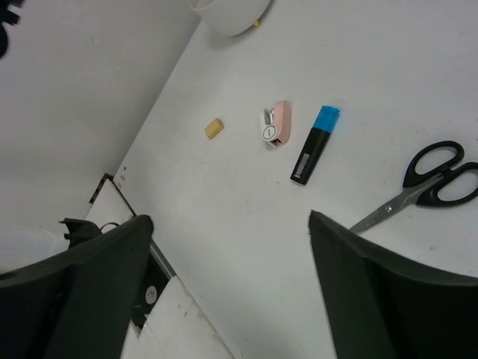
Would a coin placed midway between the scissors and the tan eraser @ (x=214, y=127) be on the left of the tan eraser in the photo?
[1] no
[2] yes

[1] no

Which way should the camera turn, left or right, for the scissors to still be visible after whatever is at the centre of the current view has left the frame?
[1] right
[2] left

[1] right

